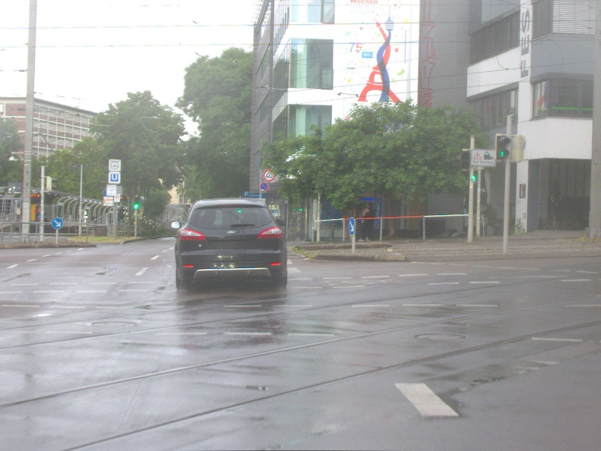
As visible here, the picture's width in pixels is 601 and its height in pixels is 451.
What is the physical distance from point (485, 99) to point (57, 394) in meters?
50.5

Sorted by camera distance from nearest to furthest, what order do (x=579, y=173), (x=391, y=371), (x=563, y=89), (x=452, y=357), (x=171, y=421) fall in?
(x=171, y=421)
(x=391, y=371)
(x=452, y=357)
(x=563, y=89)
(x=579, y=173)

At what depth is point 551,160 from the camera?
50.8 metres

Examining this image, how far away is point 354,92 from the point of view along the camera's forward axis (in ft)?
199

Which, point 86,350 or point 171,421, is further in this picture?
point 86,350

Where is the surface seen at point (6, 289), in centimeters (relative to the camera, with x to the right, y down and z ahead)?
(-476, 104, 2078)

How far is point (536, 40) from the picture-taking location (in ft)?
169

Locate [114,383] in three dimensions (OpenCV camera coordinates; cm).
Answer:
(-153, 129, 1058)

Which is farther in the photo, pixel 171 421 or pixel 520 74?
pixel 520 74

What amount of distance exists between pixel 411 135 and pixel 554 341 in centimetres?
4020

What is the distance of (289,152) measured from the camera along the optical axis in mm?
56142

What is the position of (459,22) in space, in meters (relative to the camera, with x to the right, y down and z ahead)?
(7.68, -9.73, 62.17)

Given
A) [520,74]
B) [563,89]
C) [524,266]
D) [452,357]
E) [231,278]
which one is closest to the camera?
[452,357]

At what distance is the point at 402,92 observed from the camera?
60.9 meters

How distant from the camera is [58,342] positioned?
44.1ft

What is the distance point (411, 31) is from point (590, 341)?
158 ft

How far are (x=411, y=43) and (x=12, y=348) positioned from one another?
49635 millimetres

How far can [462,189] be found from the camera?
2081 inches

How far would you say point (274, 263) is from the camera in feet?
64.6

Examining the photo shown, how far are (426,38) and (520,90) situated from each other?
853cm

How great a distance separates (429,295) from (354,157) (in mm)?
35219

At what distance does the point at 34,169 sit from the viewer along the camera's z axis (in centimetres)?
5420

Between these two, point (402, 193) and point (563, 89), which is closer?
point (563, 89)
